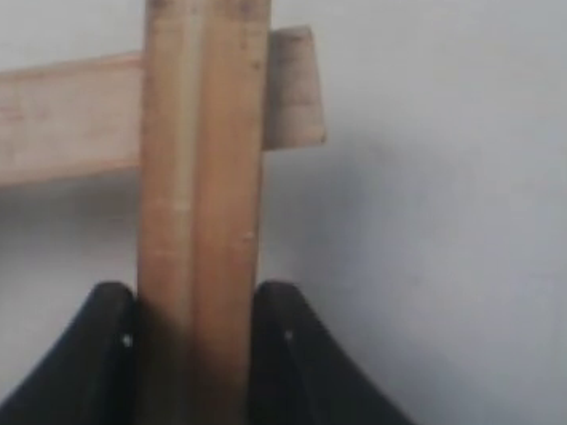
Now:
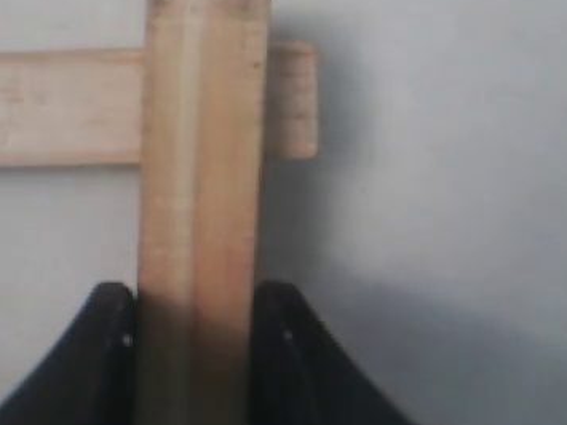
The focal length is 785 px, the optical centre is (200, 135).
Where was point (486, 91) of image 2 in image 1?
out of view
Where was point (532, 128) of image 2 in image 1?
out of view
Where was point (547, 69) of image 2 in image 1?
out of view
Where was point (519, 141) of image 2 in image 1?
out of view
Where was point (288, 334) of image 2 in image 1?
on the gripper
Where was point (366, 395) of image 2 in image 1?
on the gripper
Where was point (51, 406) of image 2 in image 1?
on the gripper
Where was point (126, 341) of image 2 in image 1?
on the gripper
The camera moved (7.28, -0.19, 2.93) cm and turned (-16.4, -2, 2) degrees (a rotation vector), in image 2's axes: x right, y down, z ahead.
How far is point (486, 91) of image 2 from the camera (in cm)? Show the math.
Match in image 1: out of view, so can't triangulate
Estimated depth ~ 14.0 cm
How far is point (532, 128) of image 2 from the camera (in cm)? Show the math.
Match in image 1: out of view, so can't triangulate
Estimated depth ~ 14.1 cm
